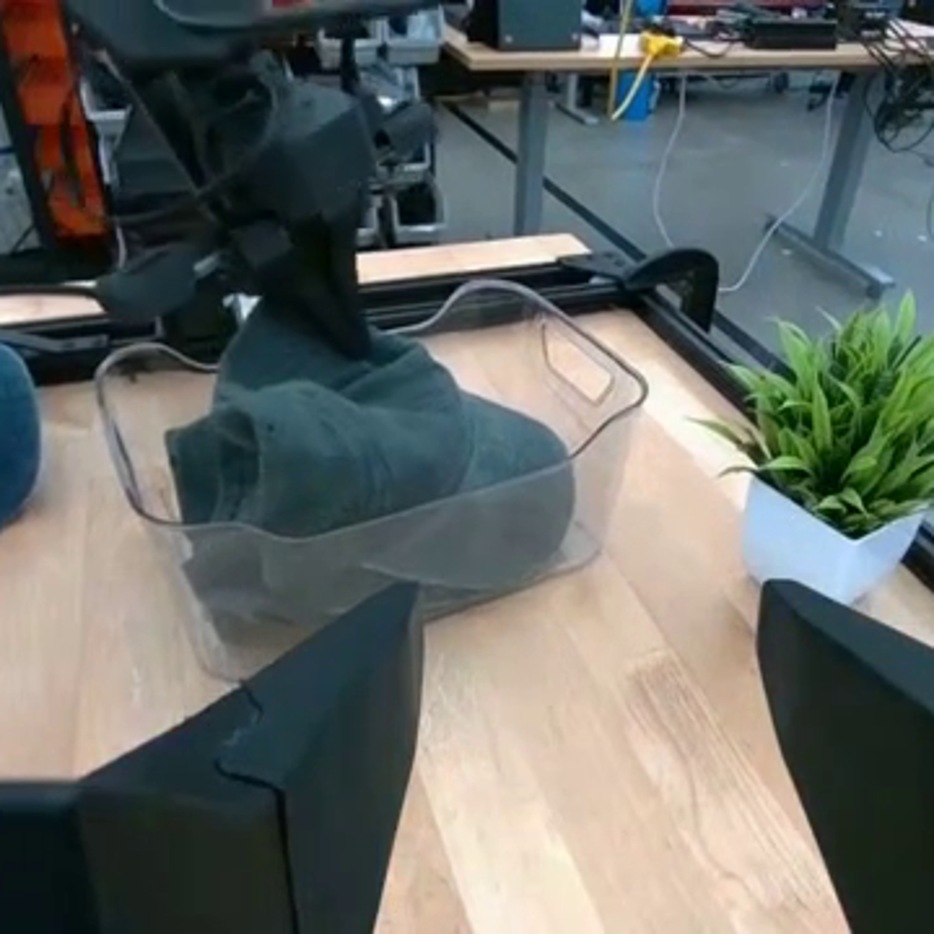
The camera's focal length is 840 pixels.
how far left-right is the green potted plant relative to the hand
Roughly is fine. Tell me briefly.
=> Something like 6 inches right.
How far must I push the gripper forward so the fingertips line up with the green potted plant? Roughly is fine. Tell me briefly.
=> 11 inches more.
